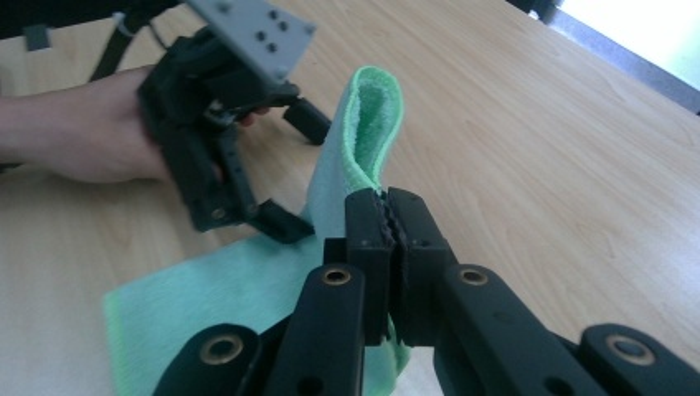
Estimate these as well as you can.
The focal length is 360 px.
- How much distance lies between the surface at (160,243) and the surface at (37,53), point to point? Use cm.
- Around 27.6 cm.
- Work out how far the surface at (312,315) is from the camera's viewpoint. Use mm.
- 60 mm, roughly.
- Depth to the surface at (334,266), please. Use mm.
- 74 mm, roughly.
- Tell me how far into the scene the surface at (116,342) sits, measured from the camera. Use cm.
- Its depth is about 20.2 cm.
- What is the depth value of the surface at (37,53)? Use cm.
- It's roughly 35.3 cm from the lens.
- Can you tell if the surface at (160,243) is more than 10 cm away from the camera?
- yep
